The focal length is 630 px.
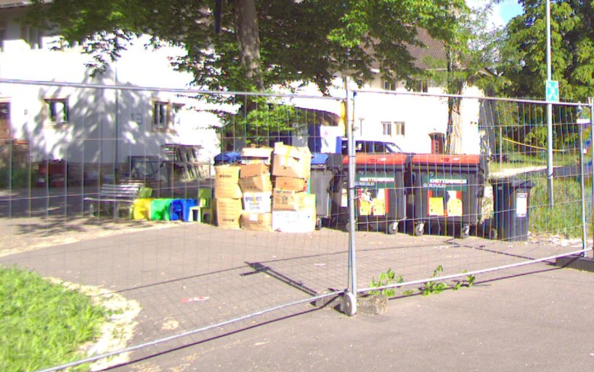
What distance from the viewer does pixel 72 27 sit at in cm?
1289

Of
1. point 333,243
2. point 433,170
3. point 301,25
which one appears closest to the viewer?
point 333,243

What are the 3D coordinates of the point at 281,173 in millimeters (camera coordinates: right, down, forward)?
(-250, -227, 11991)

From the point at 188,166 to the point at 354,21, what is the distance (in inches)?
830

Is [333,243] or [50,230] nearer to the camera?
[333,243]

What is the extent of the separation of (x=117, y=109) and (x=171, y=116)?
3.50 metres

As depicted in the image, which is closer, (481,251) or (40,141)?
(481,251)

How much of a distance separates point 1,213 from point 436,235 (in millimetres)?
11721

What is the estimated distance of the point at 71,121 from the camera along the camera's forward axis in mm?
29213

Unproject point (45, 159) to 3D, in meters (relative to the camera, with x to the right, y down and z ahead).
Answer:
(-9.48, -1.07, 26.47)

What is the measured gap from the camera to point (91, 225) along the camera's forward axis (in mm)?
13980

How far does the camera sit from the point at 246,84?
13455mm

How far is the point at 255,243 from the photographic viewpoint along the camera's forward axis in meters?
10.2

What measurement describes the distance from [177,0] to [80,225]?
5.76 m

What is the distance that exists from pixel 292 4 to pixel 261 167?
5.61 metres

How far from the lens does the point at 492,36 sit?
747 inches

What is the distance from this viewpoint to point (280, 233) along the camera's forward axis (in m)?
11.7

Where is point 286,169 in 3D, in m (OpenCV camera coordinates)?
(-0.16, -0.30, 11.92)

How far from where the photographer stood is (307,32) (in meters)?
17.0

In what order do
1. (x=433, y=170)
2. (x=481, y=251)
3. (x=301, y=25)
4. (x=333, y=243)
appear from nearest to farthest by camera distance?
(x=481, y=251)
(x=333, y=243)
(x=433, y=170)
(x=301, y=25)

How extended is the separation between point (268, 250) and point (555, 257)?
4.07m

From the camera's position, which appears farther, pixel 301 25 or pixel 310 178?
pixel 301 25

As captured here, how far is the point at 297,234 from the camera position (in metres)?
11.2
